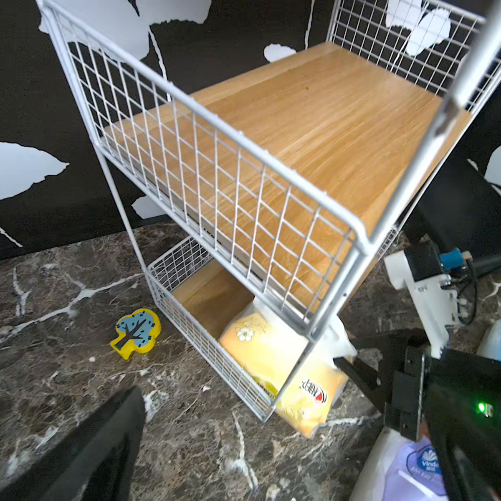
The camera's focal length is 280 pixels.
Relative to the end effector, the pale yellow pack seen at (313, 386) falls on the right.
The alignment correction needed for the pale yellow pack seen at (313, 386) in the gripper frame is 2 centimeters to the right and 16 centimeters down.
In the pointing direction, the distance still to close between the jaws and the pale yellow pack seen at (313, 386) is 13 centimeters.
